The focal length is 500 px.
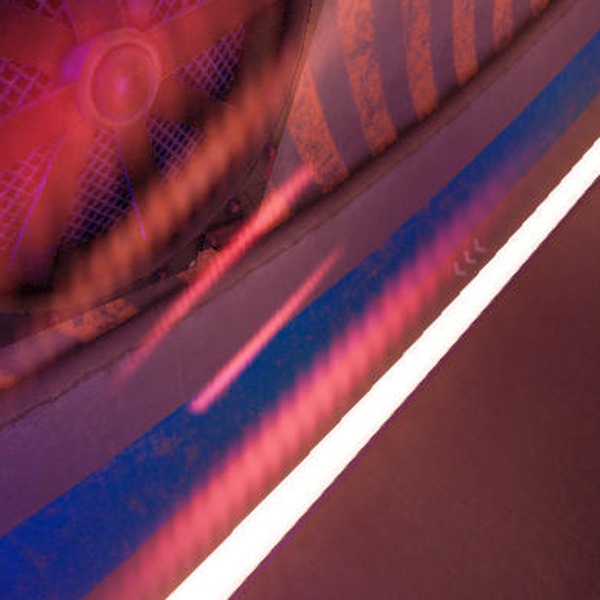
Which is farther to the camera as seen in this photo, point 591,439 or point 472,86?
point 472,86

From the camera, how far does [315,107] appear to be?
30.1 feet

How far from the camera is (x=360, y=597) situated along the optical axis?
8.75 m

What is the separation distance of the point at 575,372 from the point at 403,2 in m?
9.14

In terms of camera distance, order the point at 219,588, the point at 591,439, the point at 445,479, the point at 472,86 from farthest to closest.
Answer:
1. the point at 472,86
2. the point at 591,439
3. the point at 445,479
4. the point at 219,588

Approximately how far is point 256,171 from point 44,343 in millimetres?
3832

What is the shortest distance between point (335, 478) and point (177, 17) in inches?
349

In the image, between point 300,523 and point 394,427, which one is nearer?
point 300,523

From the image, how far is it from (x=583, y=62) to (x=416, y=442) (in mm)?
13040

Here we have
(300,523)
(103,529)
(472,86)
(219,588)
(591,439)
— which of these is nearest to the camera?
(103,529)

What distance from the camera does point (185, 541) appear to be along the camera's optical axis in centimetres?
815

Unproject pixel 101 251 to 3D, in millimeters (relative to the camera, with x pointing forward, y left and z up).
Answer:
(6136, 2568, 615)

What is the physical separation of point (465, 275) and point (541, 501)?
557 cm

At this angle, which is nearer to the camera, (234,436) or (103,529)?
(103,529)

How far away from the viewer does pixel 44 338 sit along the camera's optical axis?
6592 mm

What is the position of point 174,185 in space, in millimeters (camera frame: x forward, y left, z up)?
(6675, 1747, 1571)

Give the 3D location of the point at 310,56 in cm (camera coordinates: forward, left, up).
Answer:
(824, -13, 398)

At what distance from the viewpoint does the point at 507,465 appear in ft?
36.2

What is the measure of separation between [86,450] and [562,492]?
31.1 ft

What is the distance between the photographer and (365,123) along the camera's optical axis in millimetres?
10839

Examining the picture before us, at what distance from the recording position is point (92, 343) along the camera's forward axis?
23.6ft

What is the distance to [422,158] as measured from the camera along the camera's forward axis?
12244 mm

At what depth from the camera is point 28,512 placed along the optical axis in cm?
658
